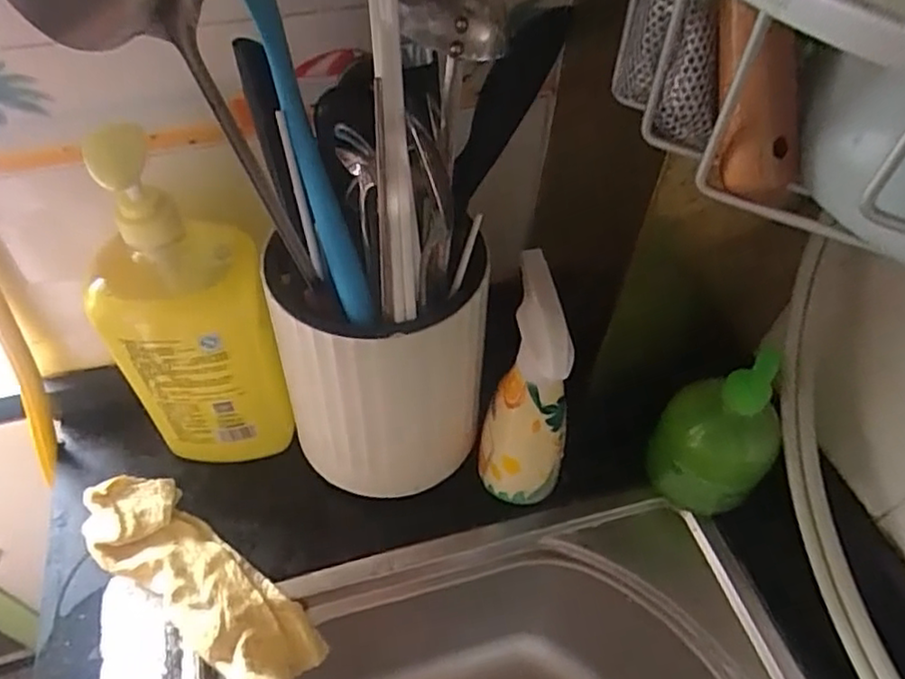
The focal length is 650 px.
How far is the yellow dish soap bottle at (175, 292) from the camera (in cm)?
47.3
